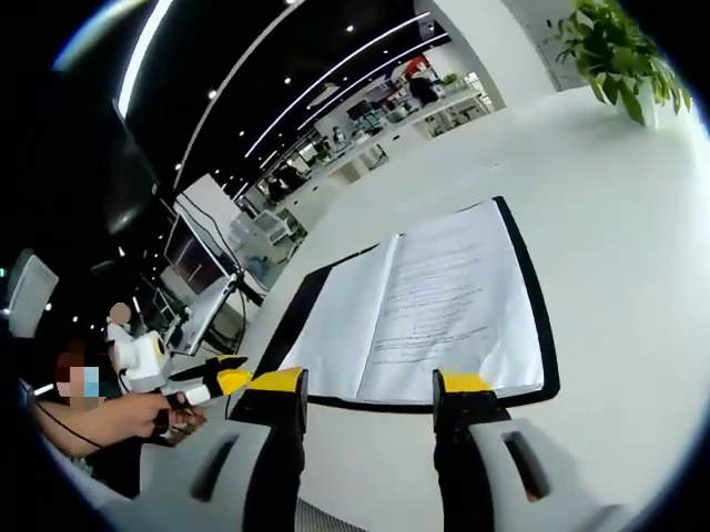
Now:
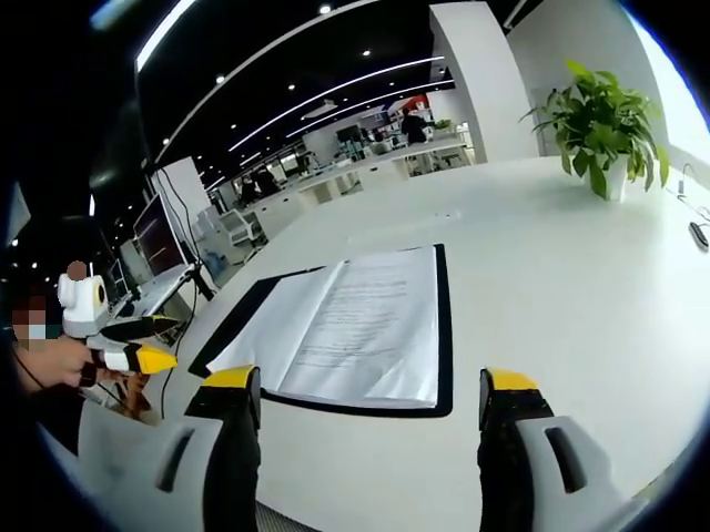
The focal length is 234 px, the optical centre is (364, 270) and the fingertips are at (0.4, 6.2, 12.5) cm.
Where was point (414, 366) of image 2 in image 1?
[515, 344]
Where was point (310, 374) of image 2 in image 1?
[392, 373]
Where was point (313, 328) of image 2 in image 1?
[383, 318]
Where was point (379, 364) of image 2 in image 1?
[474, 348]
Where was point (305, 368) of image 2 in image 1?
[385, 367]
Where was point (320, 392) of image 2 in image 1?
[409, 394]
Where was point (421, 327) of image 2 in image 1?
[510, 296]
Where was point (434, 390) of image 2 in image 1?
[540, 369]
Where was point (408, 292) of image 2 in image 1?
[483, 256]
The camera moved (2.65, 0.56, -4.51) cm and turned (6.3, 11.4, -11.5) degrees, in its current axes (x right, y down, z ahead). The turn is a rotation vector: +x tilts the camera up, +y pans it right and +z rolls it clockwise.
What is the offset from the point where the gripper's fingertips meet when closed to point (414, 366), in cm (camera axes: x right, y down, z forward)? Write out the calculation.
Same point in image 1: (515, 344)
Lens distortion: too large to triangulate
Estimated depth ~ 21.5 cm
Right of the camera ~ 5.0 cm
Down from the camera ~ 9.5 cm
From the fingertips = (right, down, depth) - fingertips = (5.0, 9.5, 21.5) - (0.4, 6.2, 12.5) = (4.6, 3.3, 9.0) cm
Between the fingers? no
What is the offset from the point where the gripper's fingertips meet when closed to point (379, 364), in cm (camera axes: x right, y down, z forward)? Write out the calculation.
Same point in image 1: (474, 348)
Lens distortion: too large to triangulate
Estimated depth ~ 23.5 cm
Right of the camera ~ 1.7 cm
Down from the camera ~ 9.9 cm
From the fingertips = (right, down, depth) - fingertips = (1.7, 9.9, 23.5) - (0.4, 6.2, 12.5) = (1.3, 3.7, 11.0) cm
Between the fingers? no
